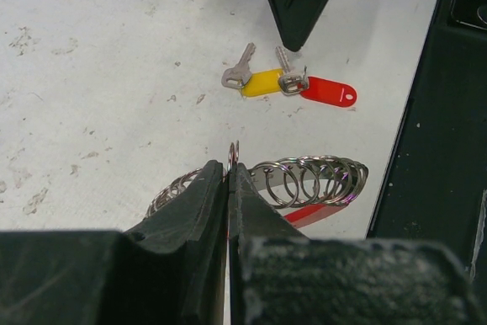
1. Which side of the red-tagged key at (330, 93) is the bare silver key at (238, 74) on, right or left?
left
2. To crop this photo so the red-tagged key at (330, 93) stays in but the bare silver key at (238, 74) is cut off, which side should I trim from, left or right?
left
